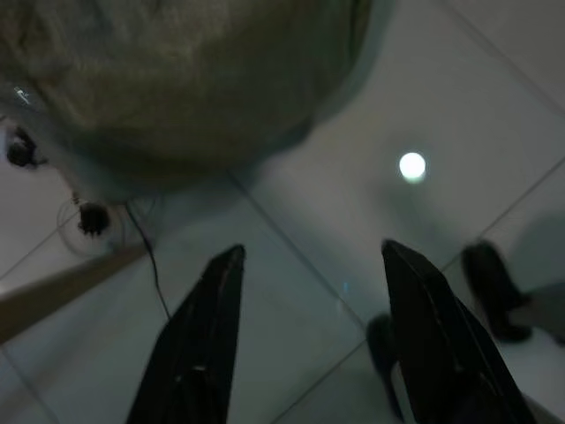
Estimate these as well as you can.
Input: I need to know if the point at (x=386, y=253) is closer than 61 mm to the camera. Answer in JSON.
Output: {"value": false}
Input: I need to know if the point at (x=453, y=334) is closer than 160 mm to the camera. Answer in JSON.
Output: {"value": true}
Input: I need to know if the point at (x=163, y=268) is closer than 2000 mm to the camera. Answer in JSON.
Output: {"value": true}
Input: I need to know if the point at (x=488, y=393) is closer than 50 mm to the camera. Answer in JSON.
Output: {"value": false}
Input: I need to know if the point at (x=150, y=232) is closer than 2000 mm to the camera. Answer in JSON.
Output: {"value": true}
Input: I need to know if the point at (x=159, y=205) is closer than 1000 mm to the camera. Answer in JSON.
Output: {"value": true}
